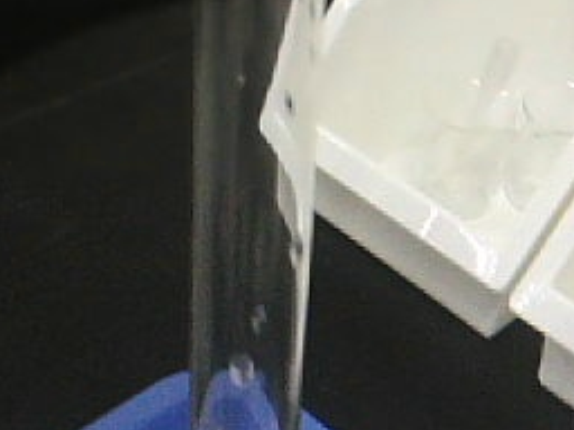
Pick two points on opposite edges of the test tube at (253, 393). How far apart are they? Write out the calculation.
Physical size ≈ 1.7 cm
Edges: (190, 391), (298, 396)
Size in pixels = √((298 - 190)² + (396 - 391)²) = 108 px
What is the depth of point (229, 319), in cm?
16.7
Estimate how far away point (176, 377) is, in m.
0.454
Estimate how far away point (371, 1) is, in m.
0.543
